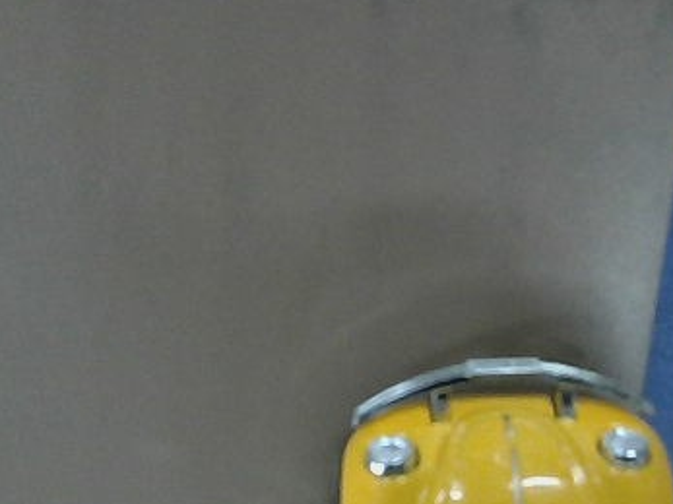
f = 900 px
Question: So how far is point <437, 88> from point <165, 208> (m)?
Answer: 0.042 m.

Question: Estimate depth: point <295, 334>. Use m.
Answer: 0.136 m.

Question: If I'm looking through this camera, how far away is point <437, 88> (m)?
Answer: 0.128 m.

Question: Measure how far point <295, 334> and point <278, 202> are from each other. Use m.
Answer: 0.020 m.

Question: distance from point <322, 297> to point <90, 167> (m)?
Answer: 0.037 m.

